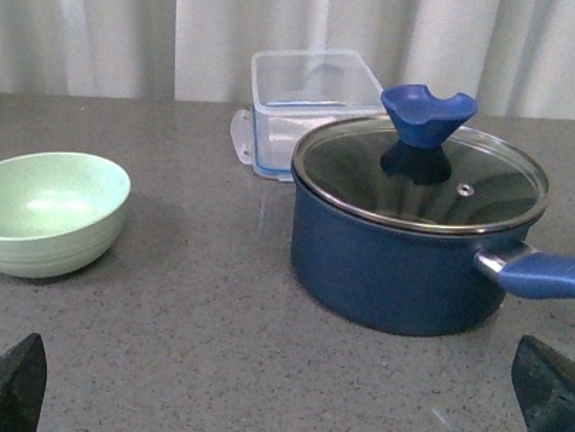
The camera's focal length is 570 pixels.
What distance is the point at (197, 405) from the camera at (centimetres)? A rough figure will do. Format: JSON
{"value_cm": 32}
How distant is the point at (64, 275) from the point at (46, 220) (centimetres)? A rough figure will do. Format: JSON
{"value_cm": 7}
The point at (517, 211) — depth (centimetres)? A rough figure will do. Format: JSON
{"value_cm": 36}
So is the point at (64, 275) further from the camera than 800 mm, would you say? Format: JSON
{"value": false}
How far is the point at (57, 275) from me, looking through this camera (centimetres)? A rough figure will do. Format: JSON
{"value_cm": 41}
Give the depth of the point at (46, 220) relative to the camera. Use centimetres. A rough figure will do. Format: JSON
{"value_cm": 46}
